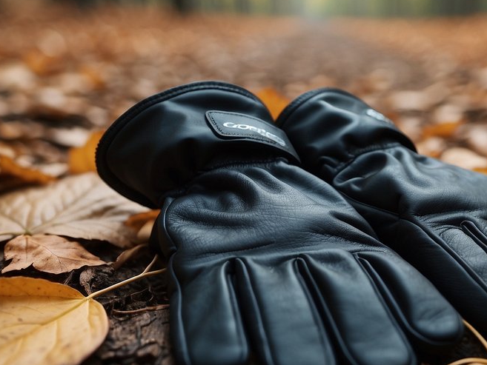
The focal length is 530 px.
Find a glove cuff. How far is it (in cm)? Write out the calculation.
Pixel: (185, 139)
Opposite edges: (95, 163), (271, 117)
Size in pixels = sqrt((271 - 95)^2 + (163 - 117)^2) = 182 px
True size: about 9.7 cm
Distance = focal length * true size / size in pixels = 530 * 9.7 / 182 = 28.2 cm
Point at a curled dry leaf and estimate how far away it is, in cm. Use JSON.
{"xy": [44, 214], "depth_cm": 28.4}
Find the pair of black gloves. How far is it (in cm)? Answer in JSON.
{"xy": [337, 239], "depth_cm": 25.1}
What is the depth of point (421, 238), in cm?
25.7
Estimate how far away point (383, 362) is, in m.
0.20
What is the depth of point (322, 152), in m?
0.32
